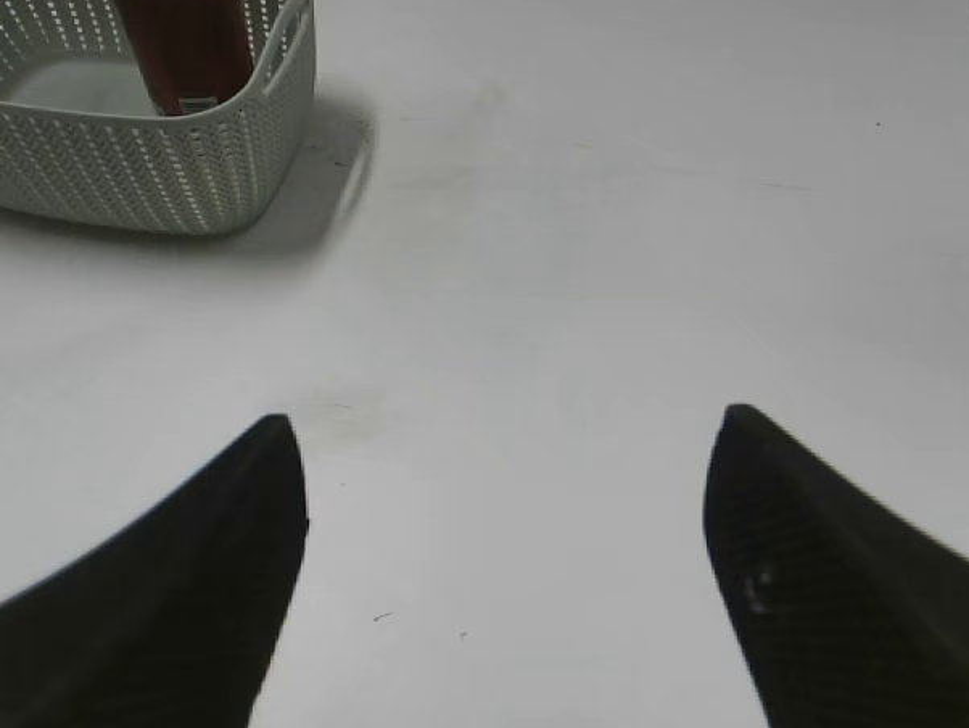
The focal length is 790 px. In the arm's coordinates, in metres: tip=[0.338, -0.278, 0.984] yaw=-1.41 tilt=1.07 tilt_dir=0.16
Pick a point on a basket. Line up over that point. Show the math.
Basket: at (177, 173)
Spot straight below the gripper: (507, 722)
Offset right in the image ≈ -0.144 m
Offset up in the image ≈ 0.212 m
Image right, in the arm's axes = (cos(yaw), sin(yaw)) = (cos(-1.41), sin(-1.41)) = (0.160, -0.987)
Image up, in the arm's axes = (-sin(yaw), cos(yaw)) = (0.987, 0.160)
Move = offset right × image right + offset up × image up = -0.144 × (0.160, -0.987) + 0.212 × (0.987, 0.160) = (0.186, 0.176) m
Goal = tip + move = (0.338, -0.278) + (0.186, 0.176) = (0.524, -0.102) m
Length of the move = √(0.186² + 0.176²) = 0.256 m
Lined up before the move (within 0.02 m)? 0.256 ≥ 0.02, so no
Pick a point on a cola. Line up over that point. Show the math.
Cola: at (187, 28)
Spot straight below the gripper: (507, 722)
Offset right in the image ≈ -0.140 m
Offset up in the image ≈ 0.266 m
Image right, in the arm's axes = (cos(yaw), sin(yaw)) = (cos(-1.41), sin(-1.41)) = (0.160, -0.987)
Image up, in the arm's axes = (-sin(yaw), cos(yaw)) = (0.987, 0.160)
Move = offset right × image right + offset up × image up = -0.140 × (0.160, -0.987) + 0.266 × (0.987, 0.160) = (0.240, 0.181) m
Goal = tip + move = (0.338, -0.278) + (0.240, 0.181) = (0.578, -0.097) m
Length of the move = √(0.240² + 0.181²) = 0.301 m
Lined up before the move (within 0.02 m)? 0.301 ≥ 0.02, so no
